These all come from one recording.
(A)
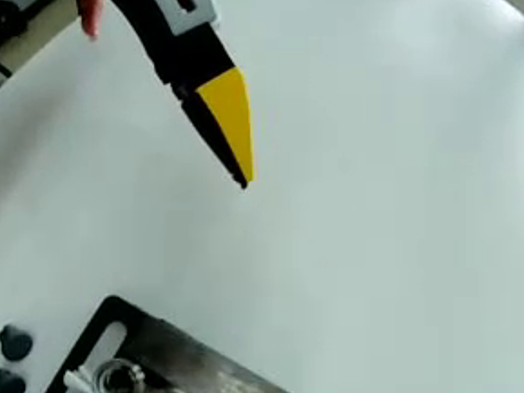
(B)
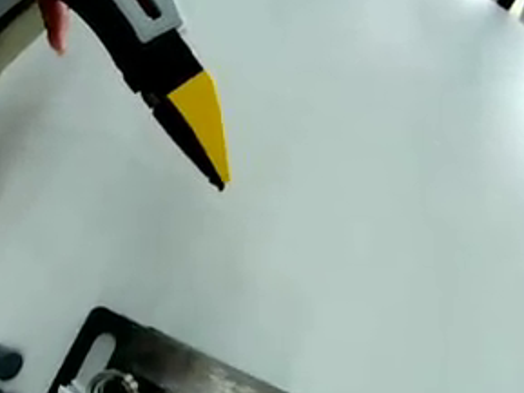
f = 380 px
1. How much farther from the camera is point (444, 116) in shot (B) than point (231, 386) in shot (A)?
0.167 m
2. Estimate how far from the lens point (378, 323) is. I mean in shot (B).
0.206 m
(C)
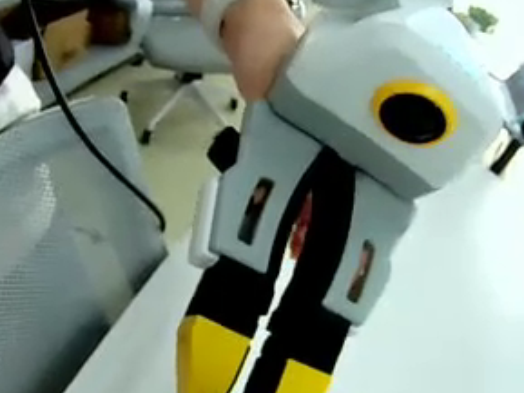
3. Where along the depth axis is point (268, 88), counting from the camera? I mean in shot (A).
0.268 m
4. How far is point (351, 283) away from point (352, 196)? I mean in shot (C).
0.035 m
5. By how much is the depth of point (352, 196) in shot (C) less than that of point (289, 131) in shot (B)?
0.102 m
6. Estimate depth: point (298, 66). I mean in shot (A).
0.284 m
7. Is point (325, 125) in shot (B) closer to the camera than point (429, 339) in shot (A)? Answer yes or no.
no
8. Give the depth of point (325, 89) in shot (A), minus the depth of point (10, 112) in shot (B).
0.053 m
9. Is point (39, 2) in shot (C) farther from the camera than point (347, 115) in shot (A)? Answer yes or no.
yes
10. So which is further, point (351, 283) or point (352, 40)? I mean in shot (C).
point (351, 283)
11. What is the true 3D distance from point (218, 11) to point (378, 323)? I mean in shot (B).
0.275 m
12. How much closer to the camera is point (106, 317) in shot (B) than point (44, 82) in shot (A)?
0.067 m
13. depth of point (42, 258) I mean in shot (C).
0.251 m
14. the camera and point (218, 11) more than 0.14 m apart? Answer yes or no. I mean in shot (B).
yes
